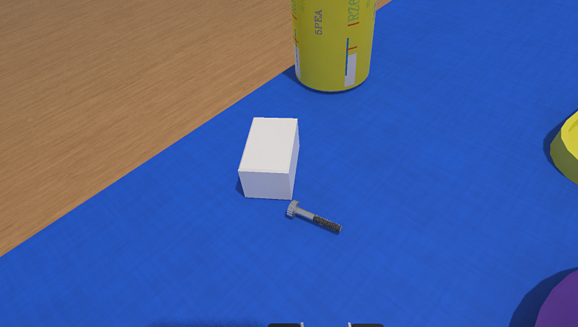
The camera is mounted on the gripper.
Question: Using depth, how far is the block located at (270,159) from pixel (352,84) in centimetres? A rough figure will do. Tell me briefly.
Answer: I'd say 14 cm.

Question: Along the viewing direction, how far away is pixel (5,225) in centimetres? A rough figure will do. Tell me briefly.
Answer: Maybe 106 cm.

Question: Which is closer to where the photo was taken from, the can located at (332,42) or the block located at (270,159)? Tell me briefly.
Answer: The block is closer to the camera.

Question: For this photo, is pixel (352,84) or the bolt located at (311,216) closer to the camera? Tell me briefly.
Answer: Closer: the bolt located at (311,216)

Question: Which one is closer up, pixel (221,26) or pixel (411,40)? Tell me briefly.
Answer: The closer one is pixel (411,40).

Question: Give me the depth of pixel (542,254). Report lengths in centimetres. A rough figure will do. Tell me briefly.
Answer: I'd estimate 21 cm.

